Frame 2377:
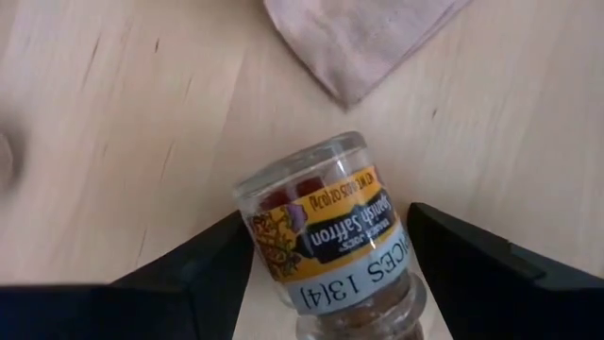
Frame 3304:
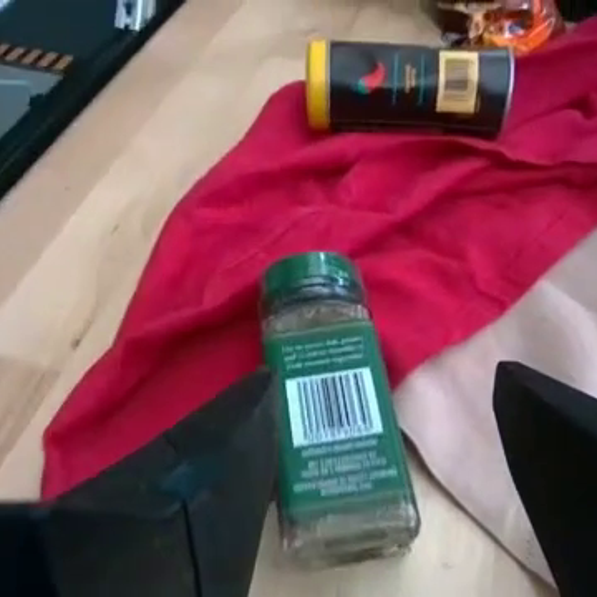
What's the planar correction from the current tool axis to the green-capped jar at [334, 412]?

1.2 cm left / 3.7 cm down.

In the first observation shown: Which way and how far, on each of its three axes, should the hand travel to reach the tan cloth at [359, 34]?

0.7 cm right / 6.1 cm up / 0.9 cm forward.

